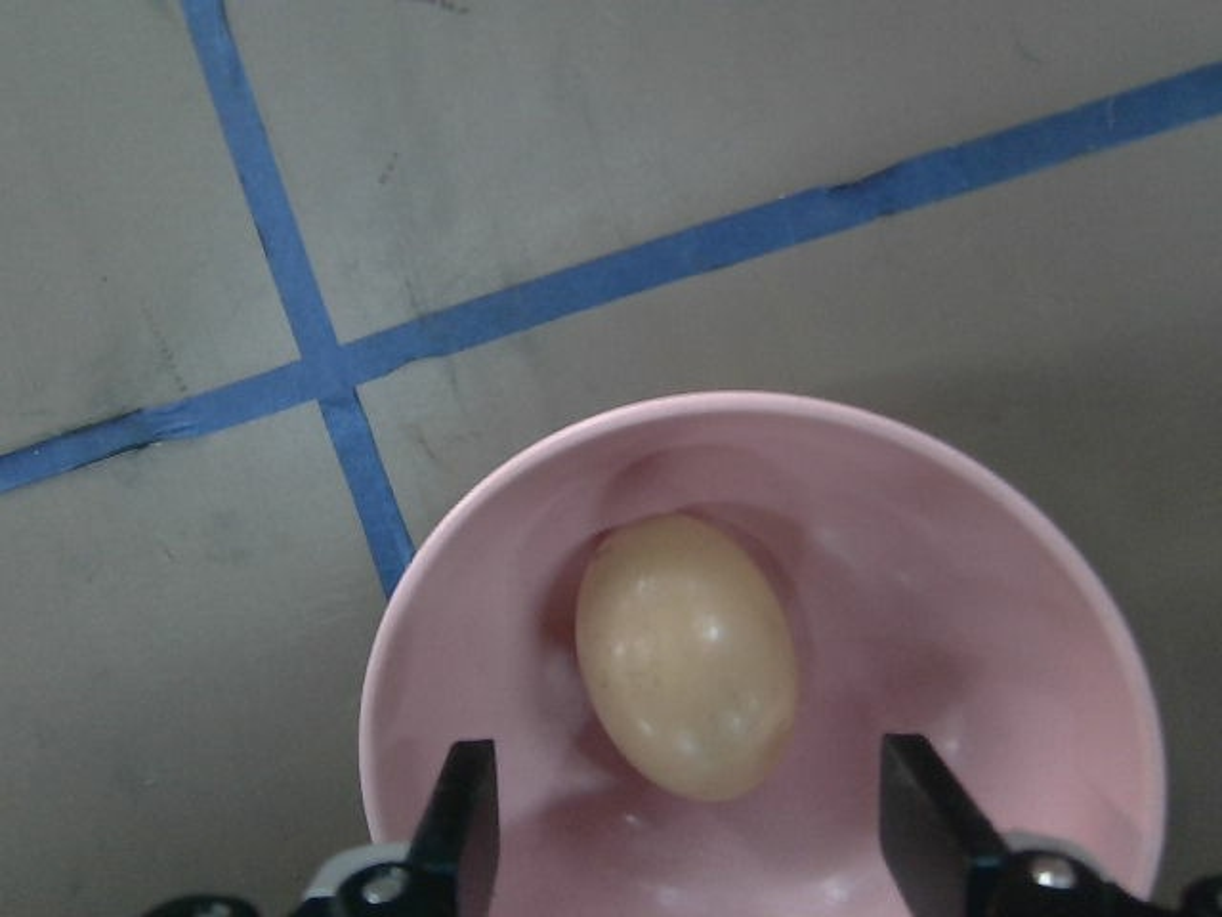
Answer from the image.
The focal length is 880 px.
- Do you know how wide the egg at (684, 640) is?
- The egg at (684, 640) has a width of 4.2 centimeters.
